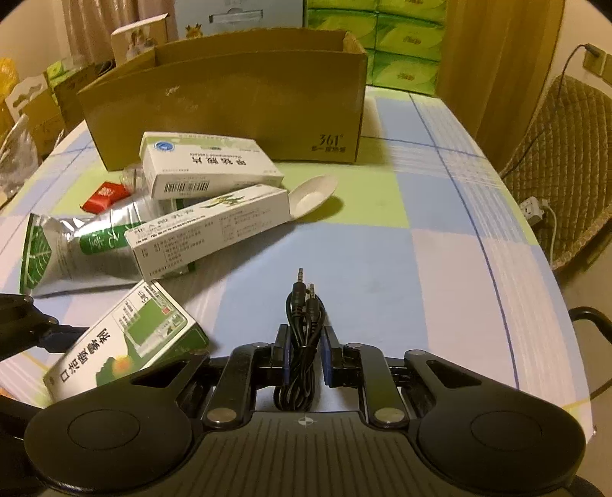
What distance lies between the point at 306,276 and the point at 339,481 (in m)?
0.175

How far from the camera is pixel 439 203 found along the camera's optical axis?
26.8 cm

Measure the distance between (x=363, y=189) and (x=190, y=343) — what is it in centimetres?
21.5

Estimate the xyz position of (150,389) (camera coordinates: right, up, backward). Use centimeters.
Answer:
(-3.9, -3.3, -6.1)

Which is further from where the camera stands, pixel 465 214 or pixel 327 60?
pixel 465 214

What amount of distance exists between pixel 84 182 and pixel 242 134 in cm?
24.5

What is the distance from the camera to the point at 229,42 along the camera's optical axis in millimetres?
342

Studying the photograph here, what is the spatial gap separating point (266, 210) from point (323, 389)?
13.7 cm

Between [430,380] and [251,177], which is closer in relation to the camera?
[430,380]

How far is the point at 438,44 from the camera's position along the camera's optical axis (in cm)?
37.7

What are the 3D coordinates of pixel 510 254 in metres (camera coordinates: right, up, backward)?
(0.203, 0.009, -0.228)

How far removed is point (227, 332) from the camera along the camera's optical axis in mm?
180

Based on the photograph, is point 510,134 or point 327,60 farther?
point 510,134

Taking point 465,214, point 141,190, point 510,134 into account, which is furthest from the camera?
point 510,134

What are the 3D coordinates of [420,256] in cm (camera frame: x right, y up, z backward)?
(9.7, 0.6, -22.4)

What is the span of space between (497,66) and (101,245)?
0.981m

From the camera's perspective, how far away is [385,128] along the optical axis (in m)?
0.367

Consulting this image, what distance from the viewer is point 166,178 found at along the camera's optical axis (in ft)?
0.600

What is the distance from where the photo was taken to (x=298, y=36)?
0.337 metres

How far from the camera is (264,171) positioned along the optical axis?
24.0cm

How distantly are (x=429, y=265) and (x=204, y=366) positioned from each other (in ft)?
0.638

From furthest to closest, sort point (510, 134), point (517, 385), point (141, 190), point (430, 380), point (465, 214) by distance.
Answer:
point (510, 134)
point (465, 214)
point (141, 190)
point (517, 385)
point (430, 380)

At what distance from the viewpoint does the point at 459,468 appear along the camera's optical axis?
37mm
